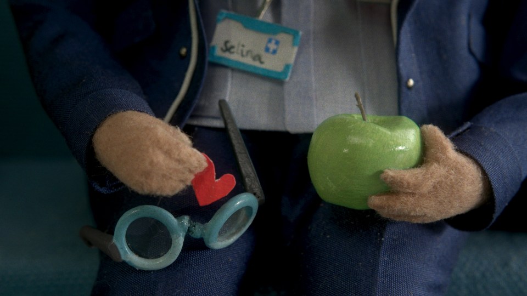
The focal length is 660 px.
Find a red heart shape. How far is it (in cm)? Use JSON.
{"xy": [211, 185], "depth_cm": 17.0}
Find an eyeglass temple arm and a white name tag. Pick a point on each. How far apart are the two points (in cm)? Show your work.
Eyeglass temple arm: at (241, 154), depth ≈ 18.8 cm
White name tag: at (253, 45), depth ≈ 21.0 cm
Difference in the image plane ≈ 3.5 cm
Depth difference = 21.0 − 18.8 = 2.2 cm
Straight-line distance = √(difference in the image plane² + depth difference²) = √(3.5² + 2.2²) = 4.1 cm
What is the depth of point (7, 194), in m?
0.26
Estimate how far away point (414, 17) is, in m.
0.21
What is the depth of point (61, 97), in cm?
18.9
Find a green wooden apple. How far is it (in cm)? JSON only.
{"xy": [360, 155], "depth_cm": 16.3}
